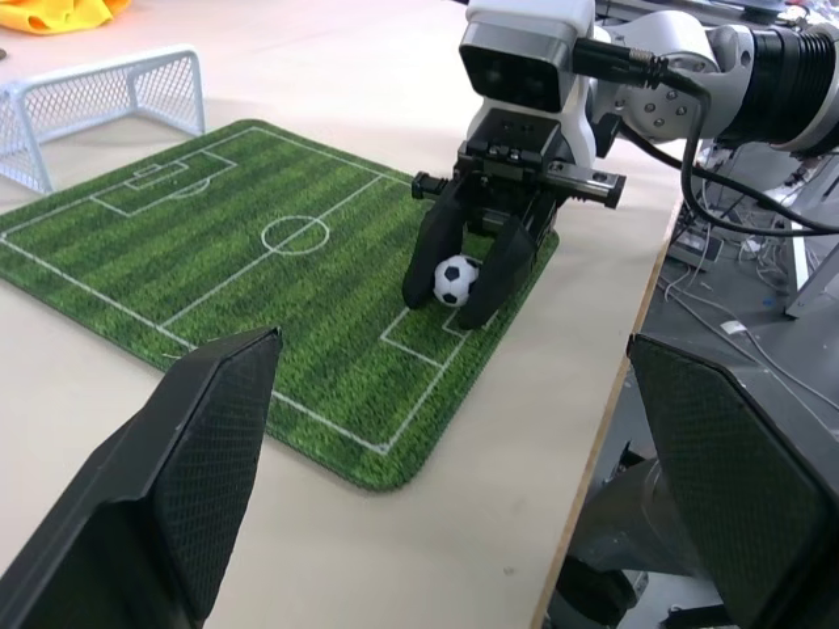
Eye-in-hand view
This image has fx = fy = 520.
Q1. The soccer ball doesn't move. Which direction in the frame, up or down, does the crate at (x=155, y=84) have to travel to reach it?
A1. down

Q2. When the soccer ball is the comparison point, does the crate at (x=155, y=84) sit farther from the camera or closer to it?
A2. farther

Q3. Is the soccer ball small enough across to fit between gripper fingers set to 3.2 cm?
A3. Yes.

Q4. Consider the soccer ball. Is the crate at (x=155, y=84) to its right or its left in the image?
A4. left

